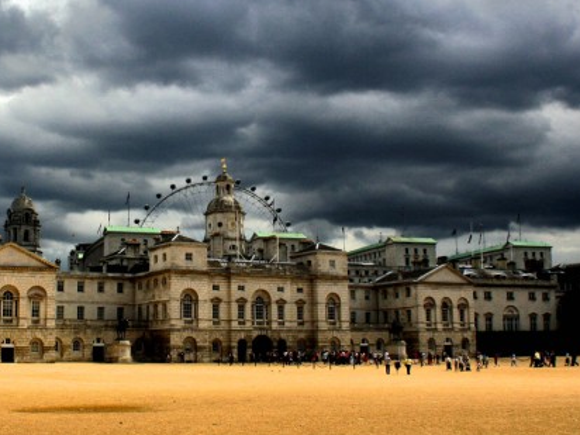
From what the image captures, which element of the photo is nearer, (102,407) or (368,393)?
(102,407)

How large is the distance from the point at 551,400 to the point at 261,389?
13887 mm

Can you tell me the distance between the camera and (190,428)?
27.3 metres

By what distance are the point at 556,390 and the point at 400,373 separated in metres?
24.5

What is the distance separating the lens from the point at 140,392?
1707 inches

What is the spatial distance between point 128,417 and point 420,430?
9.39 metres

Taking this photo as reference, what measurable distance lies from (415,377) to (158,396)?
26.3 metres

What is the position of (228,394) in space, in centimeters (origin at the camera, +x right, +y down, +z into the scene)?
(-274, 786, 4206)

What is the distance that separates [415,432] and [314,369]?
5391 centimetres

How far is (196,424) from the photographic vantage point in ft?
93.5

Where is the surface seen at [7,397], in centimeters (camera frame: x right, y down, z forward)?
(-1145, 733, 3776)

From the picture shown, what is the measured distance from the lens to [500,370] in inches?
3043

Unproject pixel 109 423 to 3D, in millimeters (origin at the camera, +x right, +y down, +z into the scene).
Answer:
(-5536, 6286, 28723)

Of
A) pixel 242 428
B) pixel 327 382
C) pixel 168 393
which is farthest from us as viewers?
pixel 327 382

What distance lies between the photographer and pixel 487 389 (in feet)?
157

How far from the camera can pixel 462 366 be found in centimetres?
7973

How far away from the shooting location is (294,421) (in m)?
29.6

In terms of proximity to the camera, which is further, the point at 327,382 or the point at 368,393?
the point at 327,382

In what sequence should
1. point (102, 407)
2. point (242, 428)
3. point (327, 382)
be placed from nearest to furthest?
point (242, 428) → point (102, 407) → point (327, 382)

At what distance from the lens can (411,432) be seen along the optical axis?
26.9 meters

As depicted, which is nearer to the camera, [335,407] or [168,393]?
[335,407]

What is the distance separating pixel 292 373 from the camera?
70312 millimetres

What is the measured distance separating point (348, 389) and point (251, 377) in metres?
14.8
